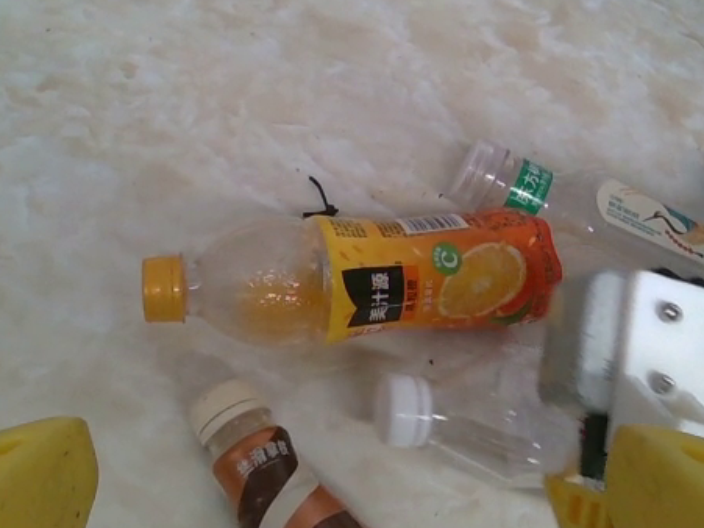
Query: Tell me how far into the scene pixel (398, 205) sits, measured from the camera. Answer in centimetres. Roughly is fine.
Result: Somewhere near 38 centimetres.
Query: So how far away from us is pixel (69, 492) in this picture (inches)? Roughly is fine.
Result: Estimated at 3 inches.
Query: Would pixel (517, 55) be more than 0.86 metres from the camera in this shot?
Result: no
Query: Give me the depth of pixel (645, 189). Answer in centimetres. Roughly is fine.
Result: About 43 centimetres from the camera.
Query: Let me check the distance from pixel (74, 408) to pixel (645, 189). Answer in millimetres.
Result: Best guess: 382 millimetres.
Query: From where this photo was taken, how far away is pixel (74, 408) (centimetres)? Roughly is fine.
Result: Its depth is about 28 centimetres.
